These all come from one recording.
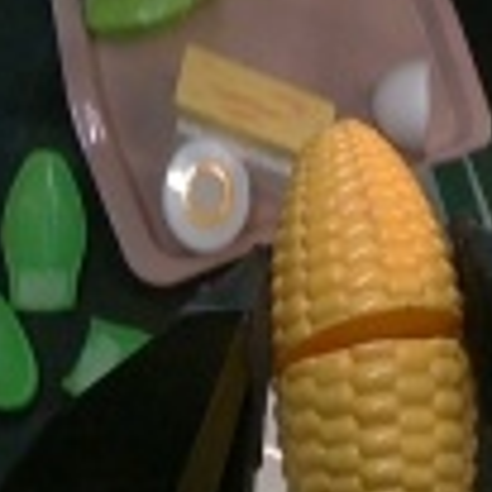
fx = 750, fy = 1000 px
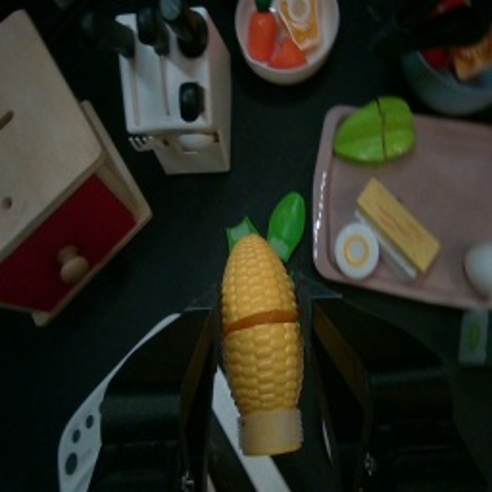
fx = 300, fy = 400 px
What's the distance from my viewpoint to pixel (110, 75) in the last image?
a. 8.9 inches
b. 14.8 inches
b

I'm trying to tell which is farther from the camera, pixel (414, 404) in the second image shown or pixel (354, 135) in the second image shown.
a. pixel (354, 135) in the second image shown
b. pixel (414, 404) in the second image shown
a

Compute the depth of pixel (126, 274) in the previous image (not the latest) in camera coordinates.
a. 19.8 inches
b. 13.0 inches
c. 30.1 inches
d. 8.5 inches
b

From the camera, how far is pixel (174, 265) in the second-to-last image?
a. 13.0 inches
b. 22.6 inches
a

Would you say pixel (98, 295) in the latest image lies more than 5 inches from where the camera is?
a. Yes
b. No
a

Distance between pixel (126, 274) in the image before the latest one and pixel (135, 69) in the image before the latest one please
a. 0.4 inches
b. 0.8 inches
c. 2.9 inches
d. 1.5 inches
c

